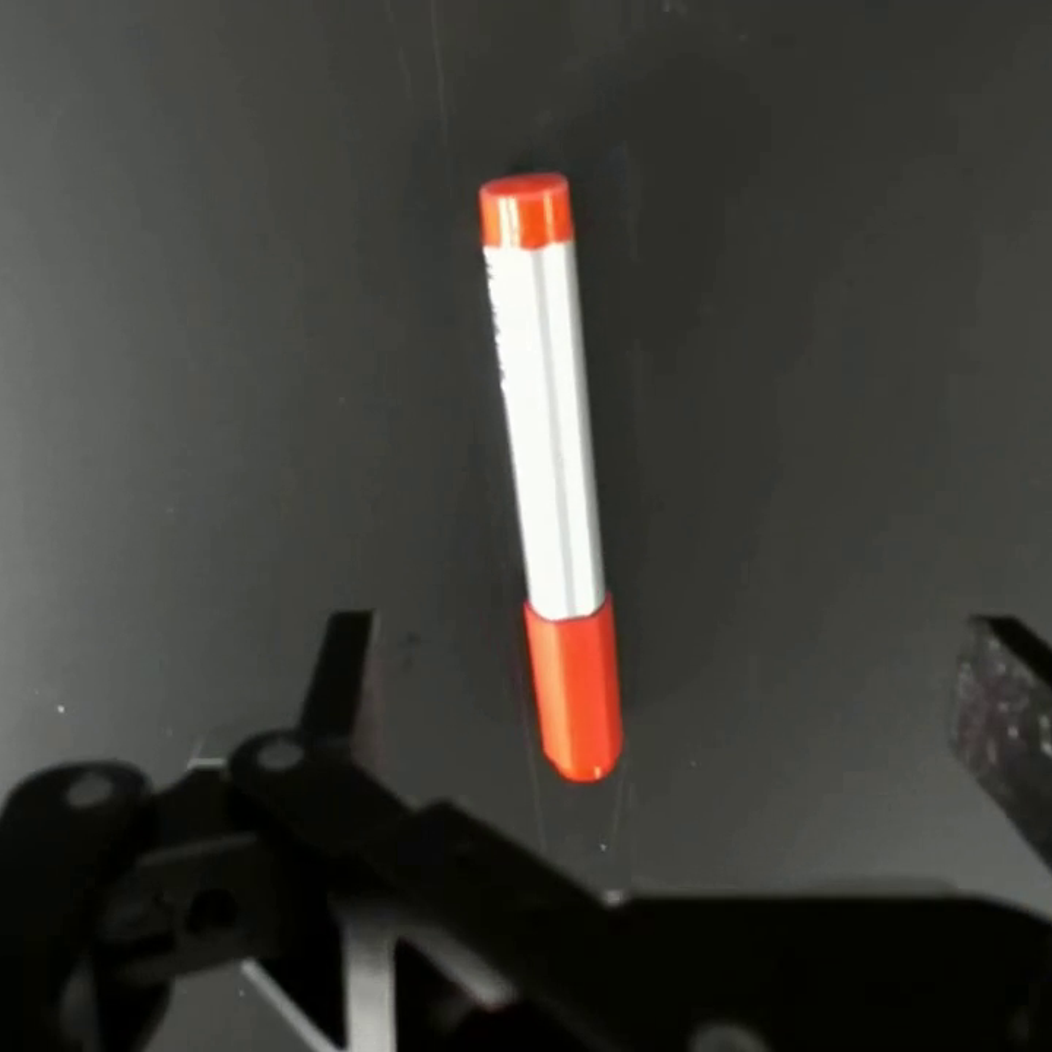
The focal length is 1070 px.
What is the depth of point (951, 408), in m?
0.24
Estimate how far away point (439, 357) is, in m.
0.22
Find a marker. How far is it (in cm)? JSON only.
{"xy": [522, 199], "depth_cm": 18.9}
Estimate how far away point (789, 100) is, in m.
0.20
